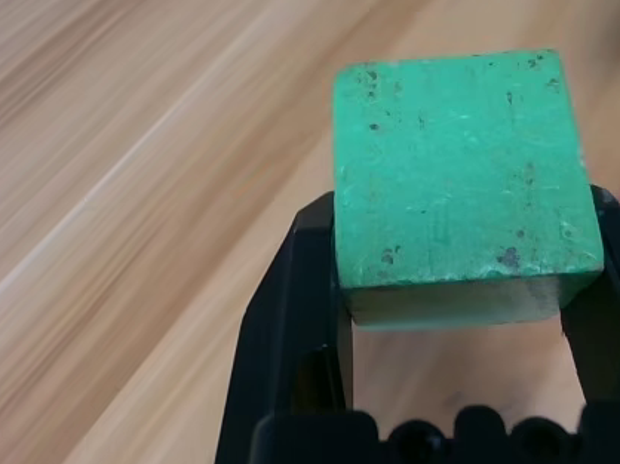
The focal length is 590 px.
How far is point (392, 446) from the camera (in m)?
0.060
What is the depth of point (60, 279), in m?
0.258
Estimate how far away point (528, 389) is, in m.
0.203
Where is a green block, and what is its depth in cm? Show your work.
Position in the image: (466, 183)
Endpoints: (334, 201), (588, 181)
Apparent size = √((588 − 334)² + (201 − 181)²) = 255 px
Physical size ≈ 3.9 cm
Depth = focal length × physical size ÷ apparent size = 590 × 3.9 ÷ 255 = 9.0 cm
